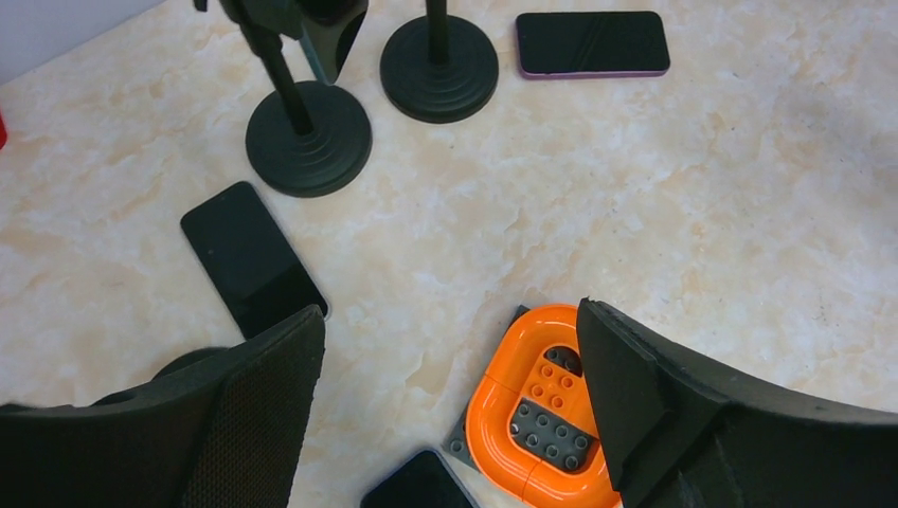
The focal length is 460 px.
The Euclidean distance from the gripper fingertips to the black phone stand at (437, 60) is 0.33 m.
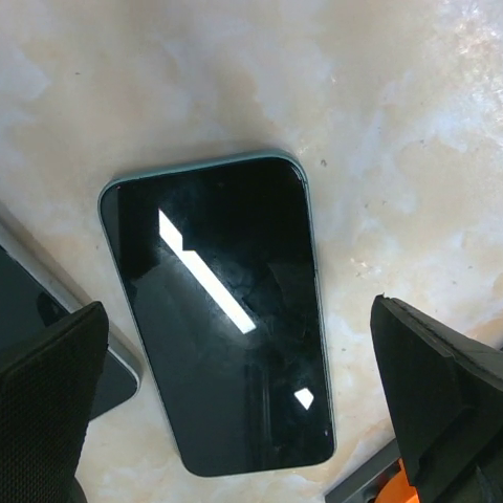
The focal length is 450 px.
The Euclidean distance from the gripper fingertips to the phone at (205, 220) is 0.03 m.
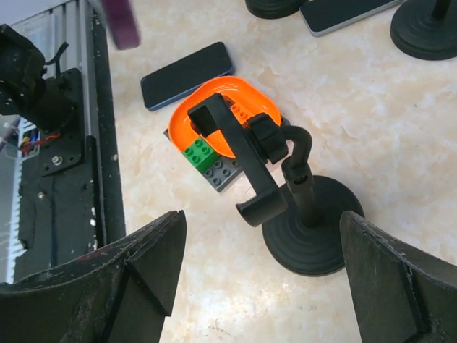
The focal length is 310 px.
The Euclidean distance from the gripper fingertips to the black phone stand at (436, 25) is 0.40 m.
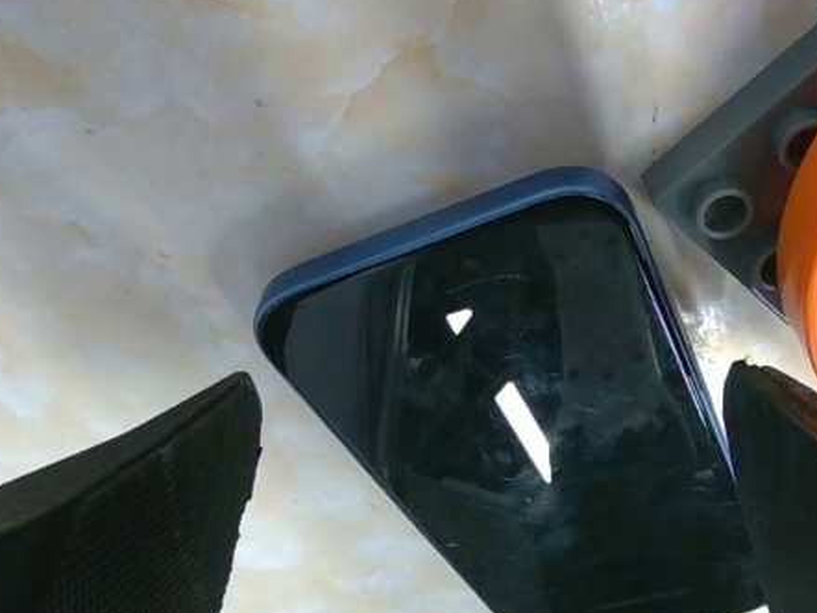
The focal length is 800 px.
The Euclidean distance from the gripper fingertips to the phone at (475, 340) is 0.01 m.
